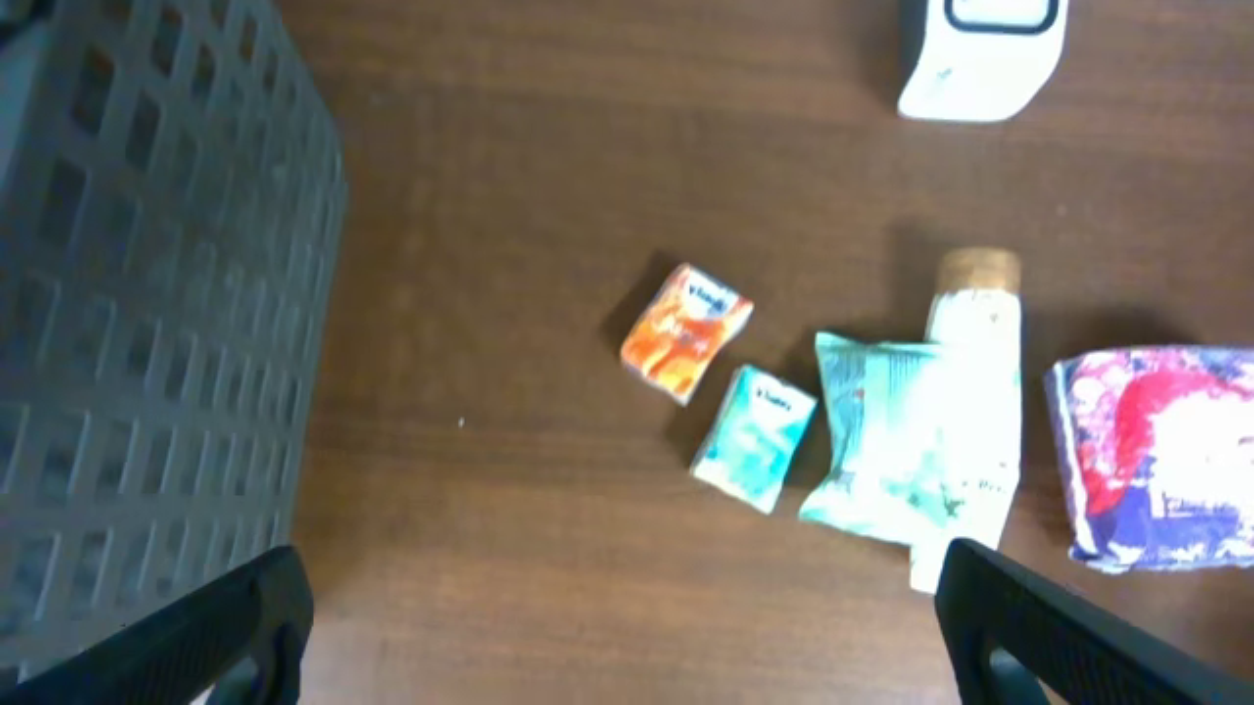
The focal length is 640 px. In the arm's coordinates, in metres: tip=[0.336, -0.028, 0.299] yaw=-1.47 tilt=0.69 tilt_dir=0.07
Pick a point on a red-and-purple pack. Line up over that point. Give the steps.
Red-and-purple pack: pixel (1158, 451)
Going straight down, the gripper lands at: (614, 523)
Gap right in the picture ≈ 0.306 m
Gap up in the picture ≈ 0.043 m
Picture right, in the arm's axes = (cos(yaw), sin(yaw)) = (cos(-1.47), sin(-1.47)) = (0.101, -0.995)
Picture up, in the arm's axes = (-sin(yaw), cos(yaw)) = (0.995, 0.101)
Move = gap right · picture right + gap up · picture up = 0.306 · (0.101, -0.995) + 0.043 · (0.995, 0.101) = (0.074, -0.300) m
Goal = tip + move = (0.336, -0.028) + (0.074, -0.300) = (0.410, -0.328) m
Distance to move = √(0.074² + (-0.300)²) = 0.309 m
Lined up to begin with (within 0.02 m)? 0.309 ≥ 0.02, so no
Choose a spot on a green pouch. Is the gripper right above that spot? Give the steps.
Green pouch: pixel (876, 455)
Going straight down, the gripper lands at: (614, 523)
Gap right in the picture ≈ 0.150 m
Gap up in the picture ≈ 0.041 m
Picture right, in the arm's axes = (cos(yaw), sin(yaw)) = (cos(-1.47), sin(-1.47)) = (0.101, -0.995)
Picture up, in the arm's axes = (-sin(yaw), cos(yaw)) = (0.995, 0.101)
Move = gap right · picture right + gap up · picture up = 0.150 · (0.101, -0.995) + 0.041 · (0.995, 0.101) = (0.056, -0.145) m
Goal = tip + move = (0.336, -0.028) + (0.056, -0.145) = (0.392, -0.173) m
Distance to move = √(0.056² + (-0.145)²) = 0.155 m
Lined up (within 0.02 m)? 0.155 ≥ 0.02, so no
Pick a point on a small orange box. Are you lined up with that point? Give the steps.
Small orange box: pixel (684, 328)
Going straight down, the gripper lands at: (614, 523)
Gap right in the picture ≈ 0.041 m
Gap up in the picture ≈ 0.119 m
Picture right, in the arm's axes = (cos(yaw), sin(yaw)) = (cos(-1.47), sin(-1.47)) = (0.101, -0.995)
Picture up, in the arm's axes = (-sin(yaw), cos(yaw)) = (0.995, 0.101)
Move = gap right · picture right + gap up · picture up = 0.041 · (0.101, -0.995) + 0.119 · (0.995, 0.101) = (0.123, -0.029) m
Goal = tip + move = (0.336, -0.028) + (0.123, -0.029) = (0.459, -0.057) m
Distance to move = √(0.123² + (-0.029)²) = 0.126 m
Lined up (within 0.02 m)? 0.126 ≥ 0.02, so no
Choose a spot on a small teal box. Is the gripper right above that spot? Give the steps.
Small teal box: pixel (755, 439)
Going straight down, the gripper lands at: (614, 523)
Gap right in the picture ≈ 0.084 m
Gap up in the picture ≈ 0.051 m
Picture right, in the arm's axes = (cos(yaw), sin(yaw)) = (cos(-1.47), sin(-1.47)) = (0.101, -0.995)
Picture up, in the arm's axes = (-sin(yaw), cos(yaw)) = (0.995, 0.101)
Move = gap right · picture right + gap up · picture up = 0.084 · (0.101, -0.995) + 0.051 · (0.995, 0.101) = (0.059, -0.078) m
Goal = tip + move = (0.336, -0.028) + (0.059, -0.078) = (0.395, -0.106) m
Distance to move = √(0.059² + (-0.078)²) = 0.098 m
Lined up (within 0.02 m)? 0.098 ≥ 0.02, so no
